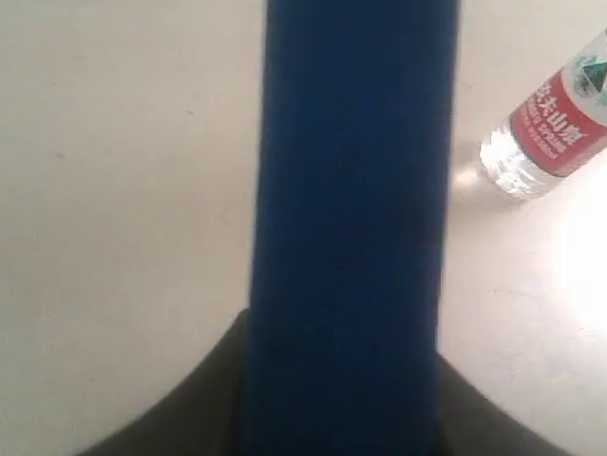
Prompt: How far is point (503,23) to point (476,58) in centimeters? Round it.
Response: I'd say 11 centimetres.

Prompt: How far is point (603,389) to point (530,241) in centimeters? Round it.
Response: I'd say 11 centimetres.

Prompt: How far is point (172,117) to point (126,391) in centimeters? Round it.
Response: I'd say 16 centimetres.

Prompt: Point (126,391) vs point (503,23): is the first one farther from the camera?
Response: no

Prompt: Quick one: point (530,241) nearer the lens than point (172,117)?
Response: no

